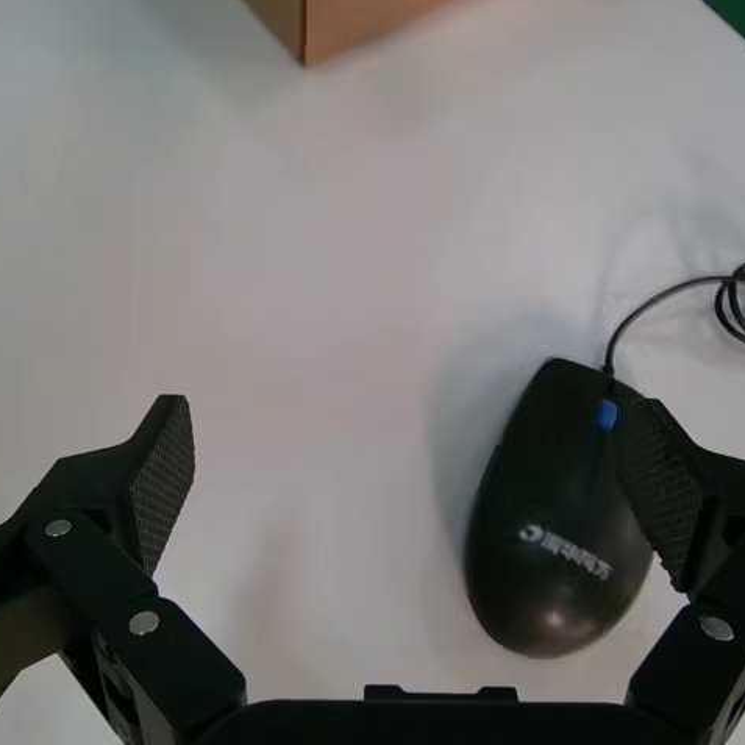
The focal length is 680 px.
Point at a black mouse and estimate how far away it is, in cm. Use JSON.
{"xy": [556, 542], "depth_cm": 22.9}
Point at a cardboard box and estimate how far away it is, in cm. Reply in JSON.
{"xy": [308, 27], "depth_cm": 31.9}
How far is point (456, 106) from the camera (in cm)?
34.5
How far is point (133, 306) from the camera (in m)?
0.271
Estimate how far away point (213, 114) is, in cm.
31.6
